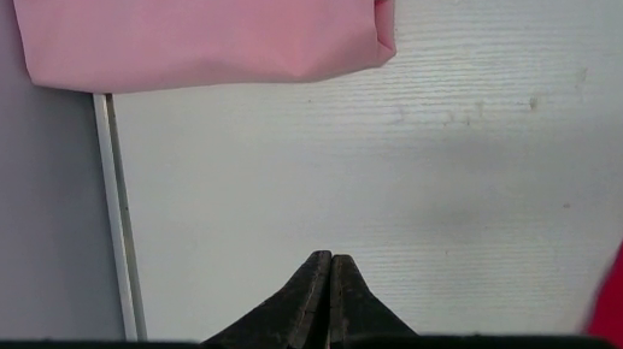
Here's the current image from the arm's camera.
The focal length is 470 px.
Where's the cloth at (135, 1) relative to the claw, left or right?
left
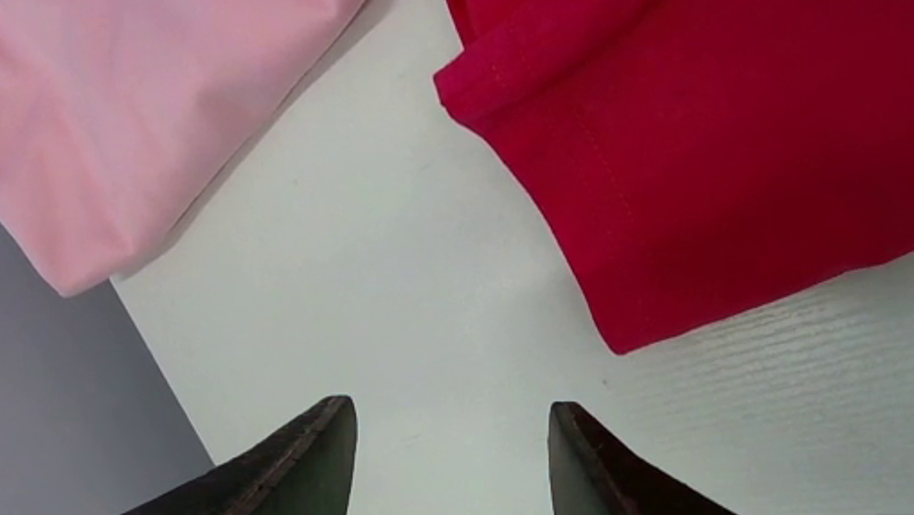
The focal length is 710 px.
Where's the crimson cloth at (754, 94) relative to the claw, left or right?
right
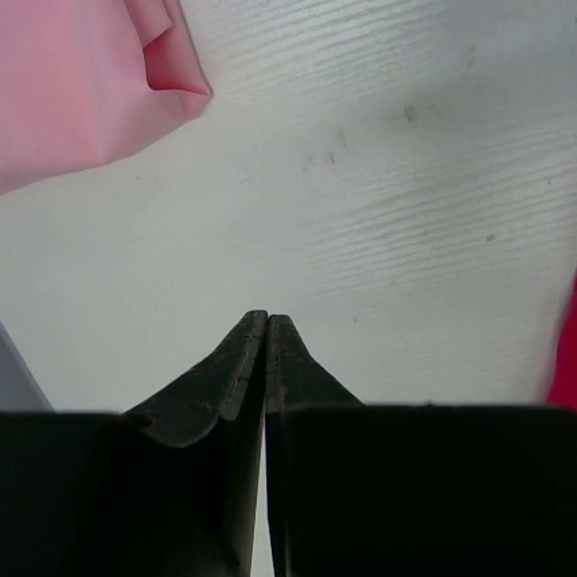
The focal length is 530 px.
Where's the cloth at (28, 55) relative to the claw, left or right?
left
